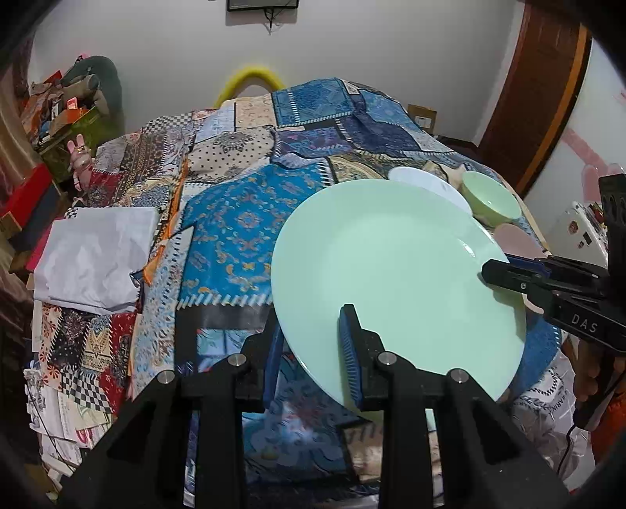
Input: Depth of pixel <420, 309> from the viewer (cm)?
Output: Approximately 13.3 cm.
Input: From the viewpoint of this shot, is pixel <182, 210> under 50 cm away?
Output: yes
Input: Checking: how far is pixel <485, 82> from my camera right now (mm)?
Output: 1277 mm from the camera.
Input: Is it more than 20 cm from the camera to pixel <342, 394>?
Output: no
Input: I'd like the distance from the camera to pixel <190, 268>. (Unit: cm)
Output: Its depth is about 26.1 cm.
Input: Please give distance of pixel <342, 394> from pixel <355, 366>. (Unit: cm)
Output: Approximately 2.2 cm.
